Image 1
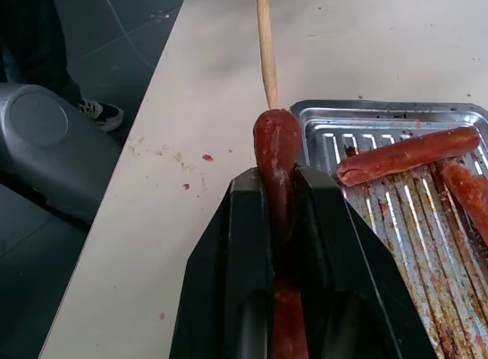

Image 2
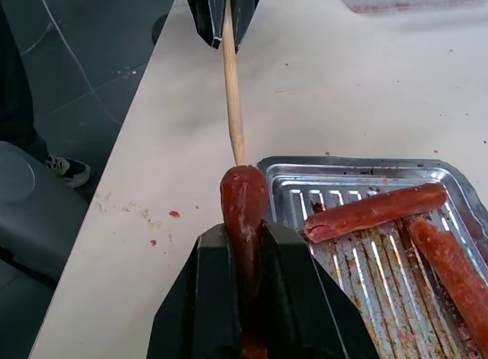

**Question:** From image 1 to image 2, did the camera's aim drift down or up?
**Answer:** up

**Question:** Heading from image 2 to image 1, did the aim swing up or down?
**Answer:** down

